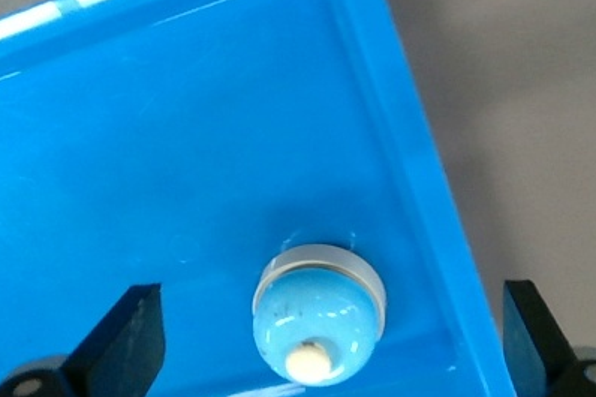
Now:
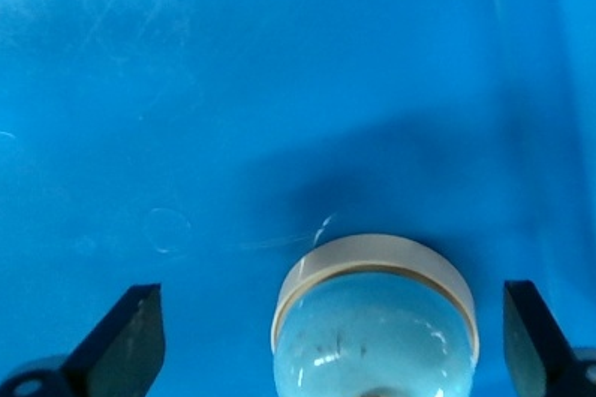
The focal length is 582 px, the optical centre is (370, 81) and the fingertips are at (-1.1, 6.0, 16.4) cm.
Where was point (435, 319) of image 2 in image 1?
[350, 296]
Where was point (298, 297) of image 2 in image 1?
[268, 284]
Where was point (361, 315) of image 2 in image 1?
[303, 294]
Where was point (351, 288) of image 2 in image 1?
[297, 277]
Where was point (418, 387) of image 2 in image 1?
[338, 337]
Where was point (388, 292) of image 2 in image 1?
[320, 280]
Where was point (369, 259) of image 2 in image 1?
[310, 260]
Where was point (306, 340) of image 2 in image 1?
[268, 310]
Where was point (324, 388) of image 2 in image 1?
[281, 339]
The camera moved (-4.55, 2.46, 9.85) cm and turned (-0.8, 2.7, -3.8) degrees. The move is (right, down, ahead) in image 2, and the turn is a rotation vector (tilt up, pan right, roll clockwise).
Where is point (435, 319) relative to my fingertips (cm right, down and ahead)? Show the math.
Same point in image 1: (350, 296)
Lens distortion: small
Corrected for the turn = (350, 296) rotated by (0.8, -2.7, 3.8) degrees = (309, 285)
Shift in x = 309 - 435 = -126 px
Pixels from centre = 309 - 370 = -61 px
Depth = (focal length × move right - pixels from centre × move ahead) / shift = (582 × (-4.55) - (-61) × 9.85) / (-126) = (-2648.1 - (-600.85)) / (-126) = -2047.25 / (-126) = 16.2 cm
Right of the camera = (x - centre x) × depth / focal length = (435 - 370) × 16.2 / 582 = 1.8 cm
Down from the camera = (y - centre y) × depth / focal length = (319 - 81) × 16.2 / 582 = 6.6 cm
Offset = (right, down, depth) - fingertips = (1.8, 6.6, 16.2) - (-1.1, 6.0, 16.4) = (2.9, 0.6, -0.2) cm
Between the fingers? maybe
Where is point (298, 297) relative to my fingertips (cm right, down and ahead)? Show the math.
Same point in image 1: (268, 284)
Lens distortion: small
Corrected for the turn = (268, 284) rotated by (0.8, -2.7, 3.8) degrees = (227, 269)
Shift in x = 227 - 298 = -71 px
Pixels from centre = 227 - 370 = -143 px
Depth = (focal length × move right - pixels from centre × move ahead) / shift = (582 × (-4.55) - (-143) × 9.85) / (-71) = (-2648.1 - (-1408.55)) / (-71) = -1239.55 / (-71) = 17.5 cm
Right of the camera = (x - centre x) × depth / focal length = (298 - 370) × 17.5 / 582 = -2.2 cm
Down from the camera = (y - centre y) × depth / focal length = (297 - 81) × 17.5 / 582 = 6.5 cm
Offset = (right, down, depth) - fingertips = (-2.2, 6.5, 17.5) - (-1.1, 6.0, 16.4) = (-1.1, 0.5, 1.1) cm
Between the fingers? maybe
